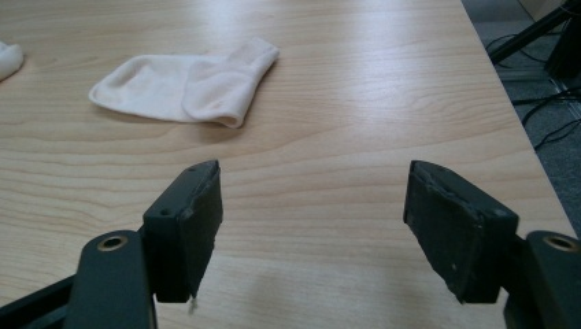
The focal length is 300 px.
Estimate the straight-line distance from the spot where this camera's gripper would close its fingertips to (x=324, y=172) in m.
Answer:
0.04

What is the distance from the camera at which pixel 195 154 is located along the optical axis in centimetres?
17.7

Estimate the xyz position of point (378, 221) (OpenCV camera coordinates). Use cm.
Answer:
(3.9, 2.5, 13.2)

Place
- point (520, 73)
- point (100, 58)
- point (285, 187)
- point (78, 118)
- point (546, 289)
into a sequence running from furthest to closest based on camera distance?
point (520, 73), point (100, 58), point (78, 118), point (285, 187), point (546, 289)

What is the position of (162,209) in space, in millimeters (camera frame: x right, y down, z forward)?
(-30, 10, 69)

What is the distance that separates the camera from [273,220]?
5.50 inches

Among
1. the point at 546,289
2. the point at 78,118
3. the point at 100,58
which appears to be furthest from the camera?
the point at 100,58

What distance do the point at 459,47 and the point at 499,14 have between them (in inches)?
72.80

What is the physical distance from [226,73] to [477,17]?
6.228 feet

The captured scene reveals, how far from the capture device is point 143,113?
0.21 metres

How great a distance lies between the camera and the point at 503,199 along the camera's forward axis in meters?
0.13

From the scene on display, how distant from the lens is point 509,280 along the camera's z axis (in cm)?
6.7

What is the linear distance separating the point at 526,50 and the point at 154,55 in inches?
65.24

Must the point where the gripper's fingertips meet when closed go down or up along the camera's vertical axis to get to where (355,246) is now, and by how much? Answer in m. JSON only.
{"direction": "down", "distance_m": 0.028}

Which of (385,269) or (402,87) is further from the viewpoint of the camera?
(402,87)

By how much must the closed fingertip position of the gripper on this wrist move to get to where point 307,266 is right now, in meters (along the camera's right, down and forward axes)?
(-0.002, 0.036, 0.010)

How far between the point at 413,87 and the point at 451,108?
2.9 centimetres

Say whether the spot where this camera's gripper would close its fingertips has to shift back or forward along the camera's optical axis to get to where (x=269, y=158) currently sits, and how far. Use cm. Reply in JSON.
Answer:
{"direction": "forward", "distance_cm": 5.4}

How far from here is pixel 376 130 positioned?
16.8cm

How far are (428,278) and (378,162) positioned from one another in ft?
0.20

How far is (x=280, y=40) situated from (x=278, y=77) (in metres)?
0.06

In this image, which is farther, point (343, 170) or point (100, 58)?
point (100, 58)

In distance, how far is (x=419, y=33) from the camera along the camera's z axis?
0.758ft

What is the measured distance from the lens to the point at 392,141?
16.1cm

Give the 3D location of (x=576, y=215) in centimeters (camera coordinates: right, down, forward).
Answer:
(79.4, 14.4, 82.2)

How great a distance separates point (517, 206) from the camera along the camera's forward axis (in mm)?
127

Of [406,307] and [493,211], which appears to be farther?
[406,307]
